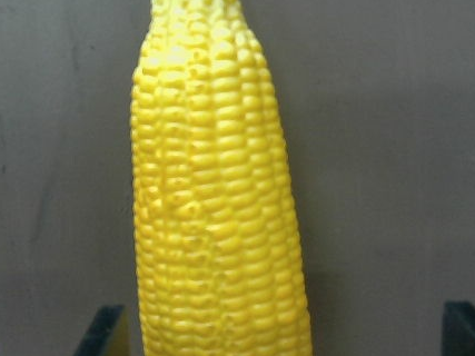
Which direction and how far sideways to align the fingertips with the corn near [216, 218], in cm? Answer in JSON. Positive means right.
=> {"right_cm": -1.9}
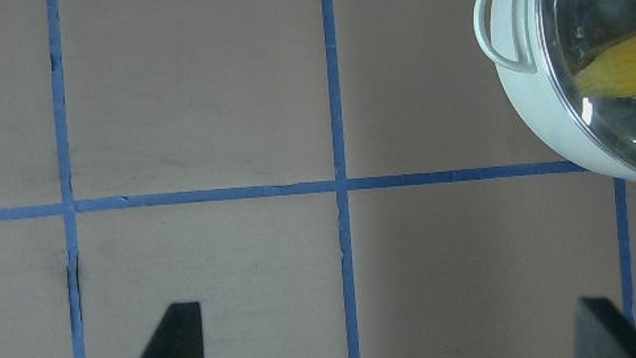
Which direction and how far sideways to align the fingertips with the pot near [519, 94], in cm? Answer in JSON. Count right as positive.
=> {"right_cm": 12.6}
